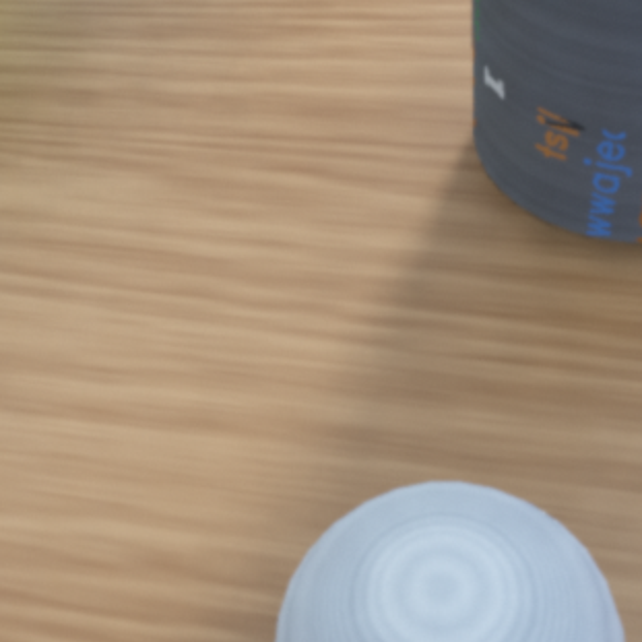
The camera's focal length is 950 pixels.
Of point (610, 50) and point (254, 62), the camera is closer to point (610, 50).
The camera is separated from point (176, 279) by 7.5 inches.
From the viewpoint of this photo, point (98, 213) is 8.0 inches away.
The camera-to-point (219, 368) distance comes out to 6.8 inches.
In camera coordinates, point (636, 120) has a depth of 6.0 inches.
